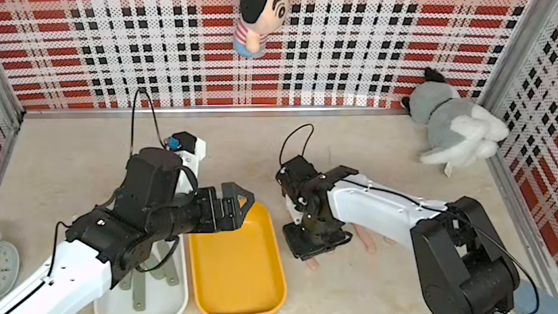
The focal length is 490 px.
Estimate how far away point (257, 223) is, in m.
1.01
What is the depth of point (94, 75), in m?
1.21
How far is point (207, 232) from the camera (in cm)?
69.3
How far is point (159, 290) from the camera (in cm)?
94.0
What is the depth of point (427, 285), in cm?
57.4
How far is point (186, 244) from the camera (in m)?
0.93
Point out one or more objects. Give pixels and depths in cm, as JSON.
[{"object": "grey white plush toy", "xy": [461, 132], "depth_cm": 104.1}]
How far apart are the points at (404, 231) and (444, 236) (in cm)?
5.9
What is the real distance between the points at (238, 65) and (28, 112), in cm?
55.9
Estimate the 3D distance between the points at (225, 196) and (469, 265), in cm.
32.0
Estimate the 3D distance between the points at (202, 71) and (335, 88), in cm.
34.2
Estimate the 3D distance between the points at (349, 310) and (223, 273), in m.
0.24
